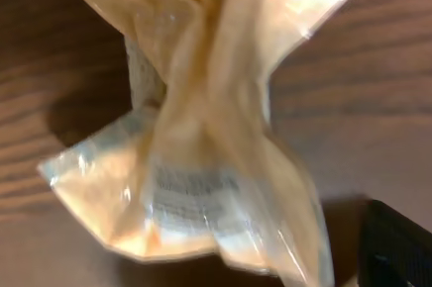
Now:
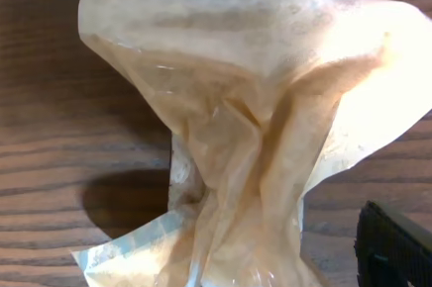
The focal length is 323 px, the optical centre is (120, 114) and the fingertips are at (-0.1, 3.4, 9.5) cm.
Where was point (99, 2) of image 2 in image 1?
out of view
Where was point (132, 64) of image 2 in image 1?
out of view
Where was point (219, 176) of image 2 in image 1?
[167, 63]
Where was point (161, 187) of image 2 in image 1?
[123, 99]
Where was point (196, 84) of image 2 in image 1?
out of view
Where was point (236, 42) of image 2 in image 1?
out of view
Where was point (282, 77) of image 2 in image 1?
out of view
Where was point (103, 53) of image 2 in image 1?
out of view
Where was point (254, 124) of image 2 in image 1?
out of view
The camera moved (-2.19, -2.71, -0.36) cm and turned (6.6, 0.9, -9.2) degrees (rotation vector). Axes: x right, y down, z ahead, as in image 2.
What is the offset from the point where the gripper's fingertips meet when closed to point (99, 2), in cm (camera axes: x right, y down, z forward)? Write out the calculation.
Same point in image 1: out of view, so can't triangulate
Estimated depth ≈ 13.4 cm
Right of the camera = (x − centre x) × depth ÷ focal length = (99 − 120) × 13.4 ÷ 323 = -0.9 cm
Down from the camera = (y − centre y) × depth ÷ focal length = (2 − 114) × 13.4 ÷ 323 = -4.6 cm
Offset = (right, down, depth) − fingertips = (-0.9, -4.6, 13.4) − (-0.1, 3.4, 9.5) = (-0.8, -8.0, 3.9) cm
Is that point where the fingertips would close? no
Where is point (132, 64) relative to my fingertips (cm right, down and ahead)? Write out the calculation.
Same point in image 1: out of view, so can't triangulate
Estimated depth ≈ 12.9 cm
Right of the camera = (x − centre x) × depth ÷ focal length = (132 − 120) × 12.9 ÷ 323 = 0.5 cm
Down from the camera = (y − centre y) × depth ÷ focal length = (64 − 114) × 12.9 ÷ 323 = -2.0 cm
Offset = (right, down, depth) − fingertips = (0.5, -2.0, 12.9) − (-0.1, 3.4, 9.5) = (0.6, -5.4, 3.4) cm
Is that point where the fingertips would close? no
